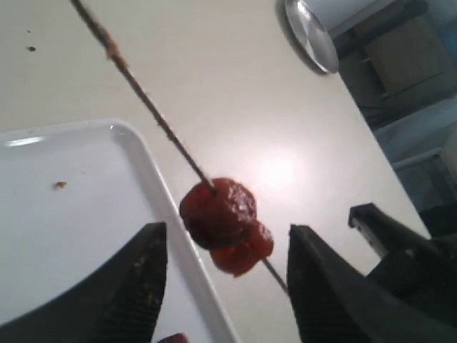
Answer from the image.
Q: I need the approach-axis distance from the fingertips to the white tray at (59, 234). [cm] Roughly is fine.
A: about 11 cm
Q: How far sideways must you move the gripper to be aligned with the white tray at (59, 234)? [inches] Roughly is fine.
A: 5 in to the left
